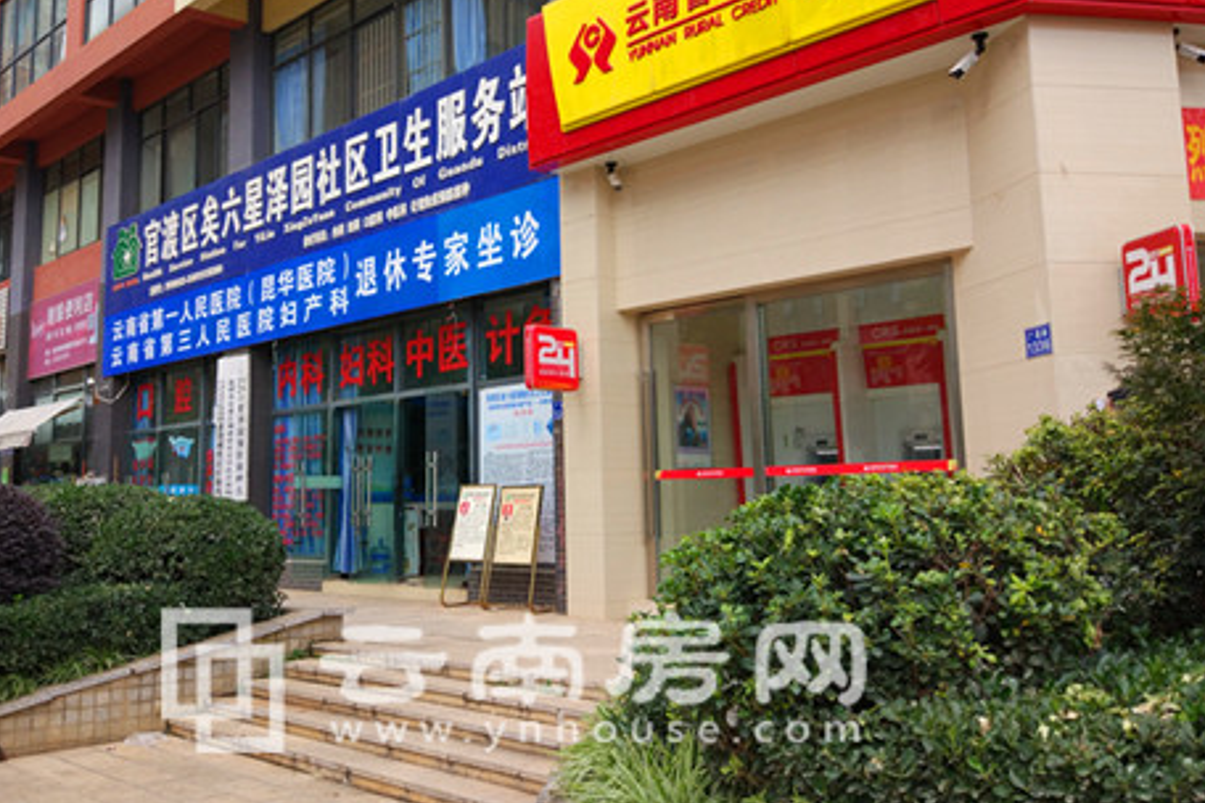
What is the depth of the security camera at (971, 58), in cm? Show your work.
Opposite edges: (986, 30), (956, 79)
Actual span ≈ 42.0 cm
Apparent span = √((986 - 956)² + (79 - 30)²) = 57 px
Focal length ≈ 1170 px
Depth = focal length · actual span / apparent span = 1170 · 42.0 / 57 = 862.1 cm
